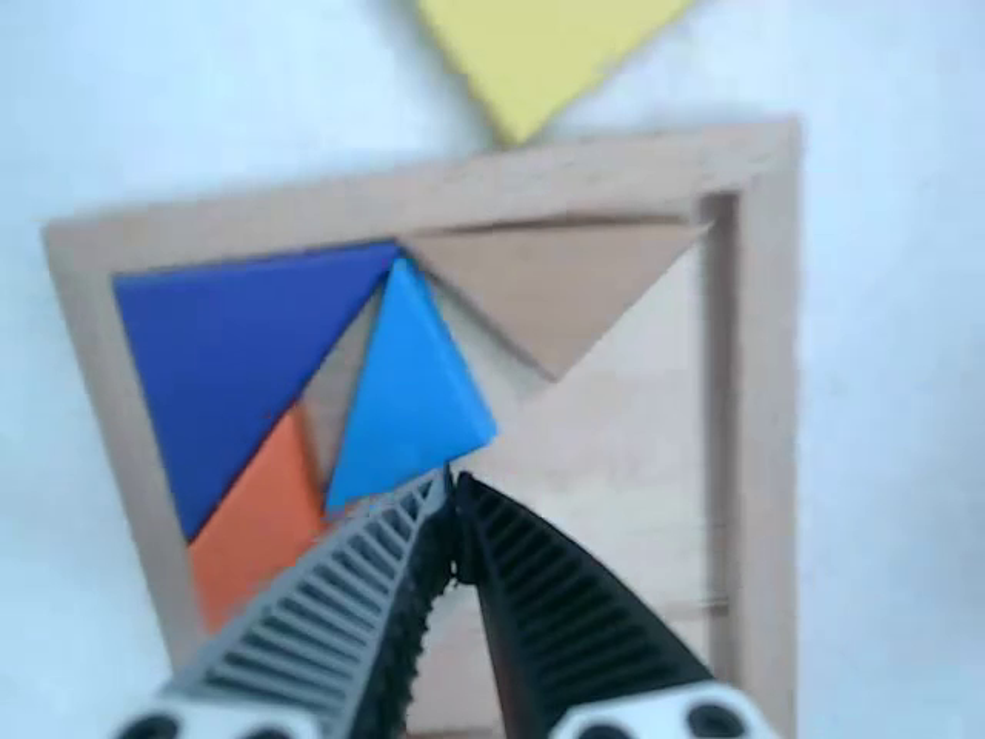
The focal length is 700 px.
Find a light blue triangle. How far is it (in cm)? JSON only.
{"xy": [404, 393], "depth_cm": 11.5}
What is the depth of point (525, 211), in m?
0.106
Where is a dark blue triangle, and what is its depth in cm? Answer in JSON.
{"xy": [231, 345], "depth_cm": 11.2}
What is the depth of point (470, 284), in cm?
10.7
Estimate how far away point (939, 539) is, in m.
0.129
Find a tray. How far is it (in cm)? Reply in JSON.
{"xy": [762, 387], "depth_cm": 11.4}
